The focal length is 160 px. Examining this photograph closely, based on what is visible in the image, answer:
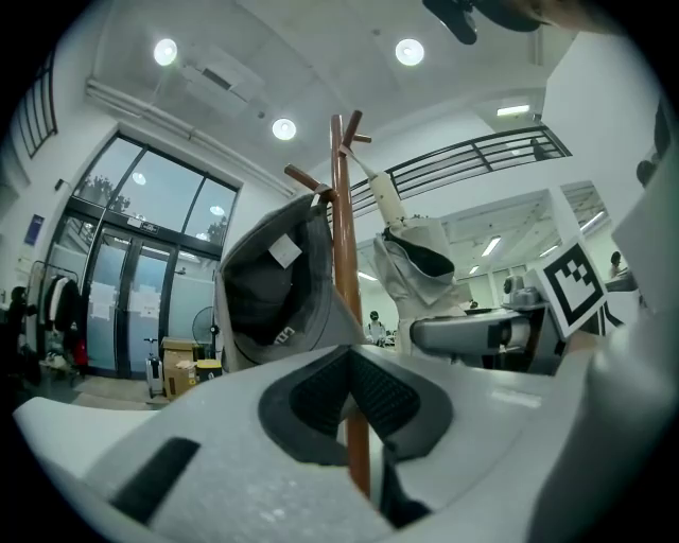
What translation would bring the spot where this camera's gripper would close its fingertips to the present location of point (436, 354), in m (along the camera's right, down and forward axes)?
(0.081, 0.028, 0.020)

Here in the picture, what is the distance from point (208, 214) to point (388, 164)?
3.974 meters

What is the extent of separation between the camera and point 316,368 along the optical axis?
0.079m

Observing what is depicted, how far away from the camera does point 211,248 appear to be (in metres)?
2.822

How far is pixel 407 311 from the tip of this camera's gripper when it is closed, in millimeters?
77

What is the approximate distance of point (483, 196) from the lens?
1648mm

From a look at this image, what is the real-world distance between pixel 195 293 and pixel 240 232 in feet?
5.116

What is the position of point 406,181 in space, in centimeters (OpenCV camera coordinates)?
(108.7, -150.1, 241.8)

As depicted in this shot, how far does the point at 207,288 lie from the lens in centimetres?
263.3

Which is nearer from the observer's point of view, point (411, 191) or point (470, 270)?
point (411, 191)

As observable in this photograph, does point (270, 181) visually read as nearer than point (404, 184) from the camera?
No

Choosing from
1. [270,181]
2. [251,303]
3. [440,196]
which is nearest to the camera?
[251,303]

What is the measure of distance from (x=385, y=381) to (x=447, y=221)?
8.534 feet

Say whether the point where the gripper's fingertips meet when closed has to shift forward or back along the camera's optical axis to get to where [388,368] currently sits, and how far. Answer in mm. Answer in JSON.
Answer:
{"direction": "back", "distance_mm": 34}

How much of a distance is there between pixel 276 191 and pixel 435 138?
4033 millimetres

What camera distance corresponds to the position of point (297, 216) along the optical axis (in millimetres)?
180

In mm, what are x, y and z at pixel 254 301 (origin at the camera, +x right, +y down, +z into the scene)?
(-91, 33, 150)

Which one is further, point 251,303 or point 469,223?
point 469,223

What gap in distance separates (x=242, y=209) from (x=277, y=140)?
1.947m

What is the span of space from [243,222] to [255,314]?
3905mm

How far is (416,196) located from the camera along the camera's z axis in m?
2.196

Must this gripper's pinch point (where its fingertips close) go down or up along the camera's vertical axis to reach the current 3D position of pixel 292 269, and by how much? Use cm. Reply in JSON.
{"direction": "up", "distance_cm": 5.3}

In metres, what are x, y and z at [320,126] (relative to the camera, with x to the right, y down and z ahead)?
(-0.515, -3.360, 2.988)

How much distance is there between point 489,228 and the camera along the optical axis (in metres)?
2.230

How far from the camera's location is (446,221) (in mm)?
2062

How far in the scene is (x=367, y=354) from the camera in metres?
0.092

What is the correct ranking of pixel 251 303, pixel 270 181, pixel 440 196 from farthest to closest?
1. pixel 270 181
2. pixel 440 196
3. pixel 251 303
